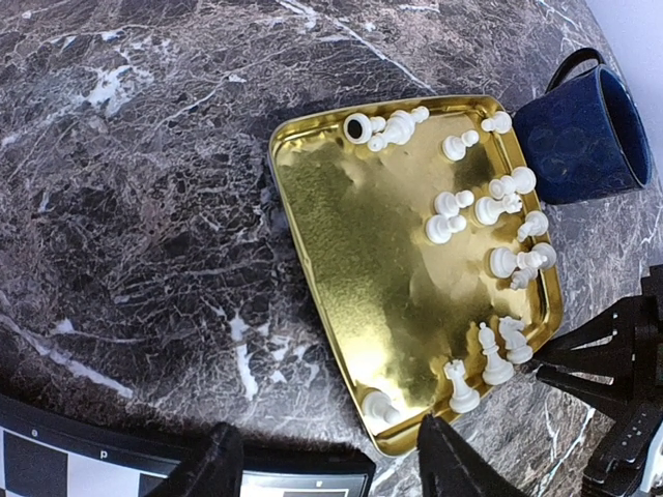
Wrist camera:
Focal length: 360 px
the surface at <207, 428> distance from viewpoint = 5.6 inches.
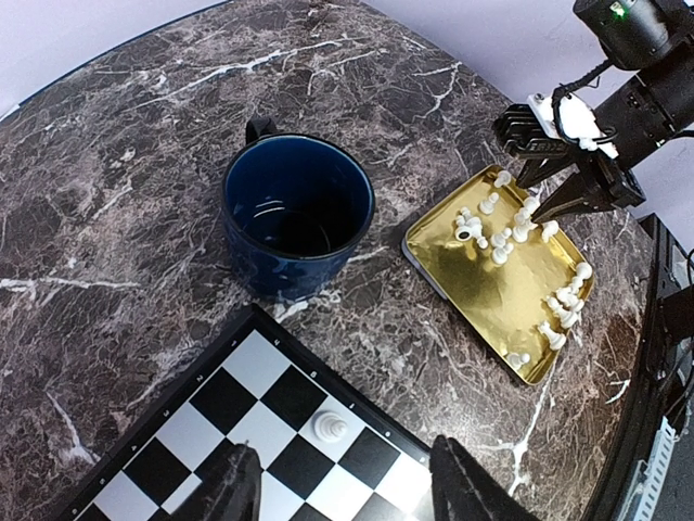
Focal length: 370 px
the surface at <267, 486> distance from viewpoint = 7.7 inches.
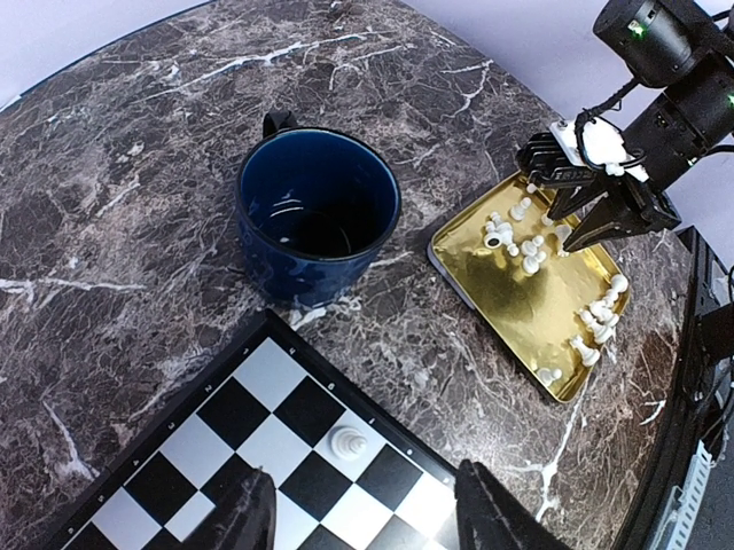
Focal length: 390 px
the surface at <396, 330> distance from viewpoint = 10.8 inches.
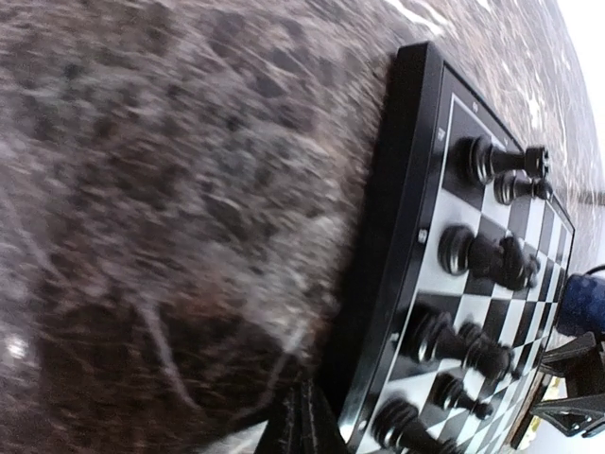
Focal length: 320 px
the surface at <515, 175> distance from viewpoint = 4.8 inches.
